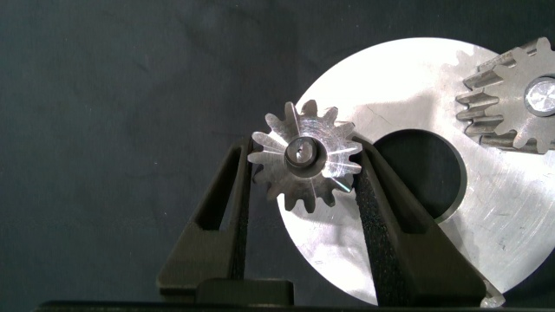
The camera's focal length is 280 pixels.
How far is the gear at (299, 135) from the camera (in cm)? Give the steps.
Physical size: about 3.6 cm
Endpoints: (289, 102), (318, 196)
Size in the image = sqrt((318 - 289)^2 + (196 - 102)^2) = 98 px
Distance from the camera = focal length * physical size / size in the image = 280 * 3.6 / 98 = 10.3 cm
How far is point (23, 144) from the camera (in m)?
0.196
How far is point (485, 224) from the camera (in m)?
0.134
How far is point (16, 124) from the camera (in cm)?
19.6
